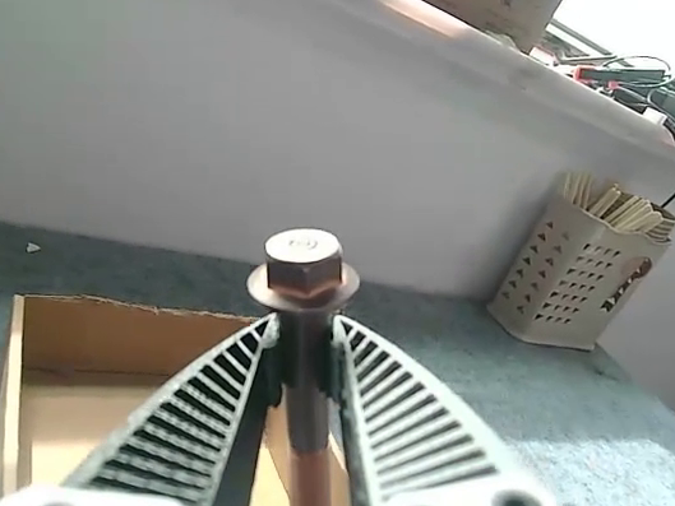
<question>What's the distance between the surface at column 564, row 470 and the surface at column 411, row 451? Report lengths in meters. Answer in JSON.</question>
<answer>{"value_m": 0.440}</answer>
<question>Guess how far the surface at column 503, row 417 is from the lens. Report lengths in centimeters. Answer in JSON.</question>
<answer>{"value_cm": 49.7}</answer>
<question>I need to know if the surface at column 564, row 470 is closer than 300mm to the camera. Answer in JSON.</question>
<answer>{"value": false}</answer>
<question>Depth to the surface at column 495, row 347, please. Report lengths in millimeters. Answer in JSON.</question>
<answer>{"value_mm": 612}</answer>
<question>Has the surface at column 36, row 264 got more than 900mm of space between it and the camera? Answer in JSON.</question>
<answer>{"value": false}</answer>
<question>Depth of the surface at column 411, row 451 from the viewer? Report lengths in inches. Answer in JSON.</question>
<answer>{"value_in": 3.5}</answer>
